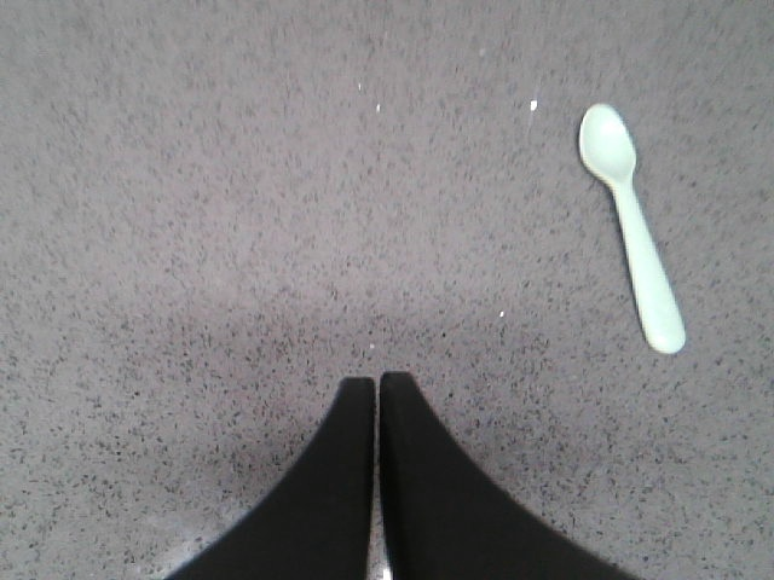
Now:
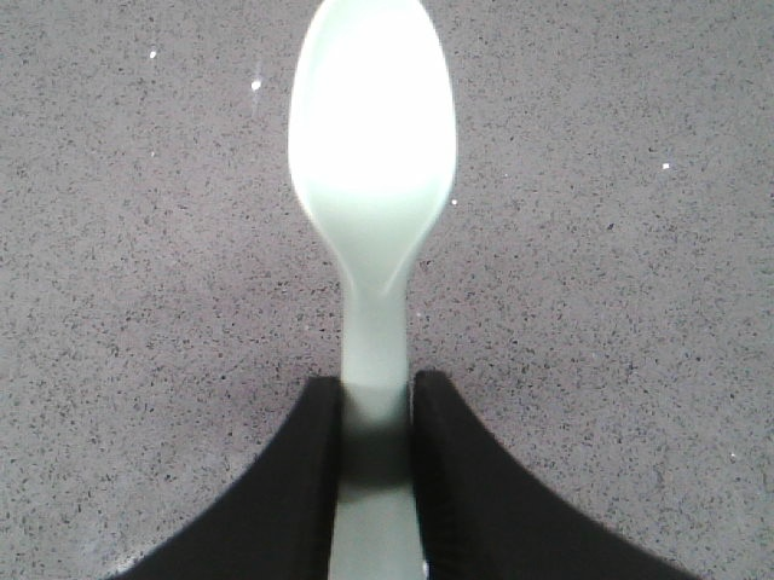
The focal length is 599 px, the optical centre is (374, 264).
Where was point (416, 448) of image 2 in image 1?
on the gripper
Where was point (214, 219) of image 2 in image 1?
[436, 175]
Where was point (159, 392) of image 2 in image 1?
[376, 341]
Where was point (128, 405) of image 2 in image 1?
[345, 350]
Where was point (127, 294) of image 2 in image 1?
[347, 239]
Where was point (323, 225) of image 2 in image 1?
moved
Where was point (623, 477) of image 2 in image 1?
out of view
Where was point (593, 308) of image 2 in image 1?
out of view
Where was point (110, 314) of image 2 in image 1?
[330, 257]
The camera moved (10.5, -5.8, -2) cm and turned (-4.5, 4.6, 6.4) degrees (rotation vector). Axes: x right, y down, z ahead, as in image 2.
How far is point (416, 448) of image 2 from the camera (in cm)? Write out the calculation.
Match in image 1: it moves with the camera, so can't triangulate
Depth by eye ≈ 10.7 cm
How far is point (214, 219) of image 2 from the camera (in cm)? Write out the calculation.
Match in image 1: (436, 175)
Lens distortion: small
Without the rotation = (436, 175) rotated by (4.5, -4.6, -6.4) degrees = (375, 123)
Disparity in x = 375 - 214 = 161 px
Pixels from centre = 375 - 374 = 1 px
Depth = (focal length × move right - pixels from centre × move ahead) / disparity = (599 × 10.5 - 1 × (-2)) / 161 = (6289.5 - (-2)) / 161 = 6291.5 / 161 = 39.1 cm
